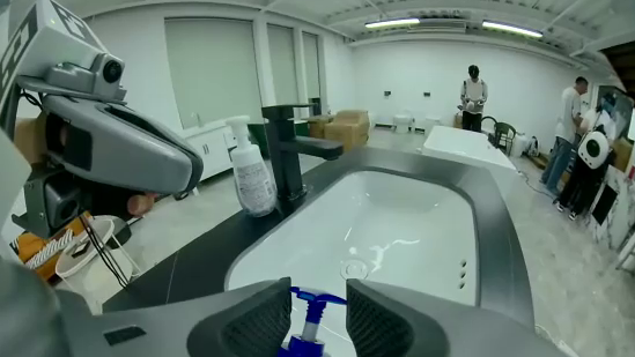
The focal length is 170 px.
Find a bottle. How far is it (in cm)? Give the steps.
Location: (253, 185)
Edge pixels: (233, 170), (264, 162)
Apparent size = sqrt((264 - 233)^2 + (170 - 162)^2) = 32 px
Physical size ≈ 5.2 cm
Distance from the camera = focal length * physical size / apparent size = 170 * 5.2 / 32 = 27.6 cm
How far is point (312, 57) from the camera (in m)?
3.522
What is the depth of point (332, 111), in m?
4.323
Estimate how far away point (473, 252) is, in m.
0.209
